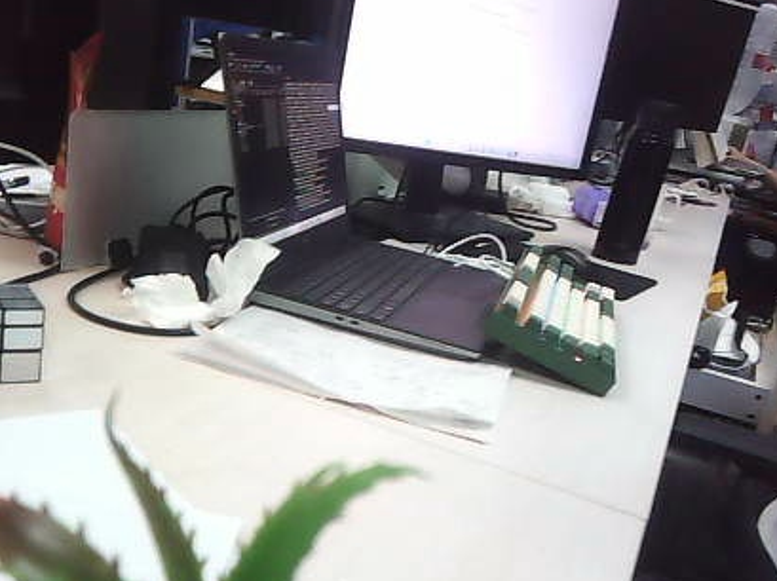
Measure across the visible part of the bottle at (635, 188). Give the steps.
Real size ≈ 24.0 cm
Edges: (613, 260), (663, 103)
Apparent size = √((663 − 613)² + (260 − 103)²) = 165 px
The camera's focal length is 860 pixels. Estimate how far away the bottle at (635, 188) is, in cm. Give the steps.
Distance from the camera = focal length × real size / apparent size = 860 × 24.0 / 165 = 125.1 cm
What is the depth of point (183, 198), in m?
1.029
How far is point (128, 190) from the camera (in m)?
0.950
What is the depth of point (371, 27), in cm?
113.6
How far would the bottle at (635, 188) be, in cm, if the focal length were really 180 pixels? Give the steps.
Distance from the camera = focal length × real size / apparent size = 180 × 24.0 / 165 = 26.2 cm
